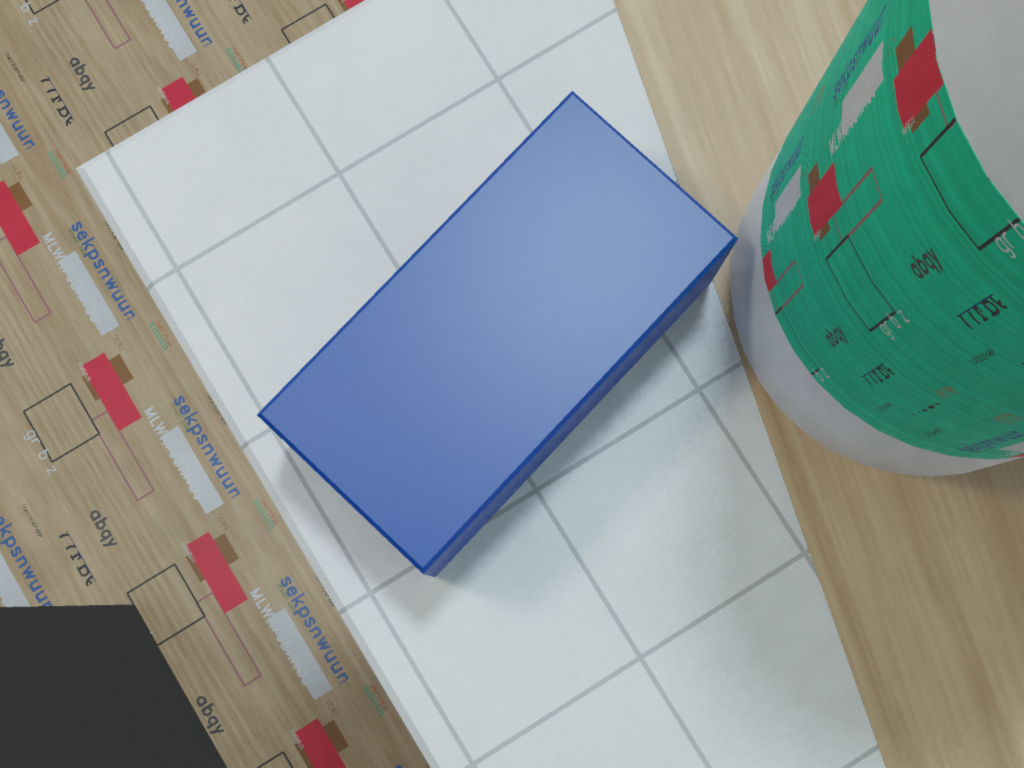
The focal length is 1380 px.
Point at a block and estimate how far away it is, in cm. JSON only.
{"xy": [500, 334], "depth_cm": 27.4}
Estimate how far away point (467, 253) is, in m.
0.277
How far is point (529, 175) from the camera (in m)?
0.279
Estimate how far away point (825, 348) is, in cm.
25.7
